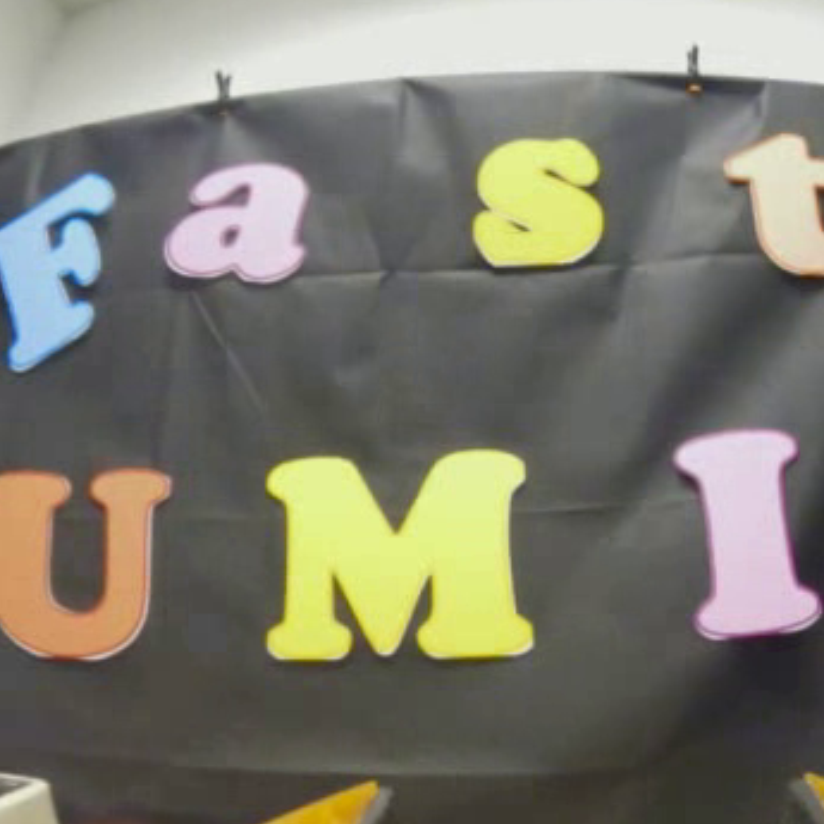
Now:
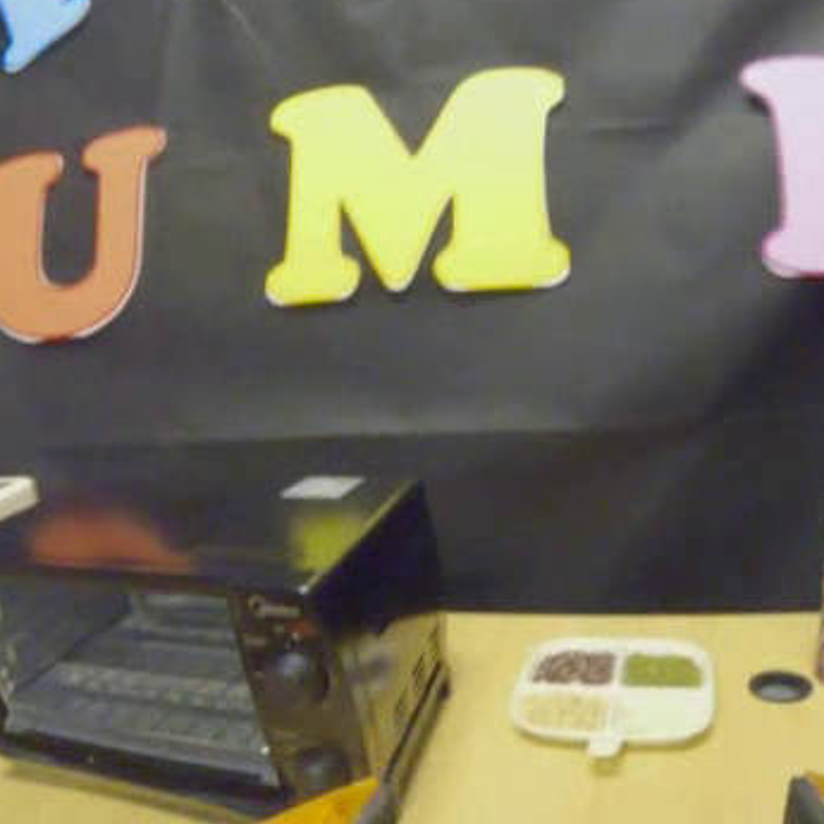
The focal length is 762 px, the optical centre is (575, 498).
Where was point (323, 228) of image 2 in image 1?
[317, 594]
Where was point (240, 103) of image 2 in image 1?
[238, 458]
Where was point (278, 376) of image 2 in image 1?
[278, 719]
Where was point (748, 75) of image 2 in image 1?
[681, 454]
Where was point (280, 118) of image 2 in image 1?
[276, 481]
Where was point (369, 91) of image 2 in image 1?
[355, 464]
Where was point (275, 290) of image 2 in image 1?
[276, 646]
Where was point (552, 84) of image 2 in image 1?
[515, 468]
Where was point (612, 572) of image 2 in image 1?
out of view
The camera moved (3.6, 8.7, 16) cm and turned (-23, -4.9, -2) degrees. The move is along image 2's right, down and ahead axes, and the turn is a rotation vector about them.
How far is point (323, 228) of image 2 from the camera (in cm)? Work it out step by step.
Match in image 1: (317, 594)
Lens distortion: too large to triangulate
Depth by eye ≈ 78.8 cm
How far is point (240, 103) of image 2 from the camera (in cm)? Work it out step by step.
Match in image 1: (238, 458)
Lens distortion: too large to triangulate
Depth by eye ≈ 74.6 cm
